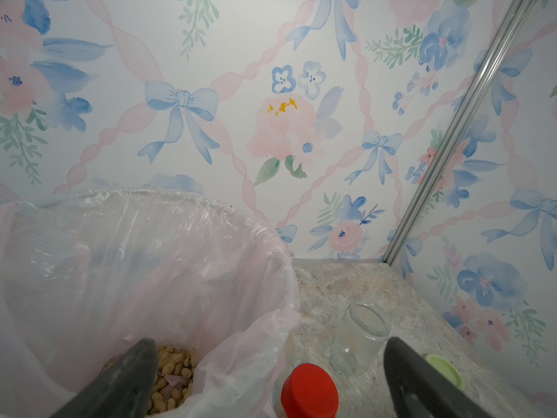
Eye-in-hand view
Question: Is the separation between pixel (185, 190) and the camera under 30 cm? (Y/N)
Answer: N.

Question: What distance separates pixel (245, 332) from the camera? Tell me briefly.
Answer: I'd estimate 17.2 cm.

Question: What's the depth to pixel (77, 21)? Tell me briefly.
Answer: It's about 39.6 cm away.

